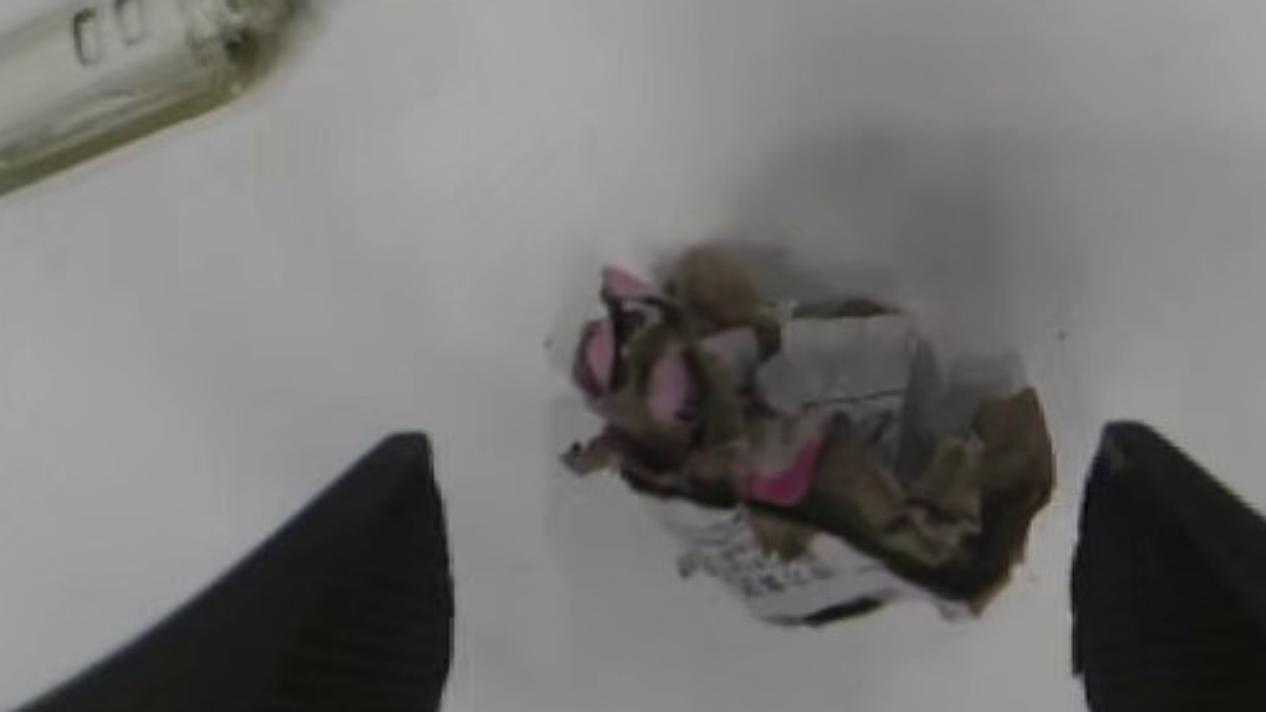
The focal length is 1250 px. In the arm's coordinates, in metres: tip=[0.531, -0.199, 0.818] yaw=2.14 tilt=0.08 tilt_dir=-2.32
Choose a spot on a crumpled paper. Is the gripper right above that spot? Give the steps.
Crumpled paper: at (812, 455)
Where the gripper would land: (753, 420)
Gap right in the image ≈ 0.006 m
Gap up in the image ≈ -0.002 m
Image right, in the arm's axes = (cos(yaw), sin(yaw)) = (cos(2.14), sin(2.14)) = (-0.539, 0.842)
Image up, in the arm's axes = (-sin(yaw), cos(yaw)) = (-0.842, -0.539)
Move = gap right * image right + gap up * image up = 0.006 * (-0.539, 0.842) + (-0.002) * (-0.842, -0.539) = (-0.002, 0.006) m
Target = tip + move = (0.531, -0.199) + (-0.002, 0.006) = (0.529, -0.193) m
Length of the move = sqrt((-0.002)^2 + 0.006^2) = 0.006 m
Lined up (within 0.02 m)? 0.006 < 0.02, so yes
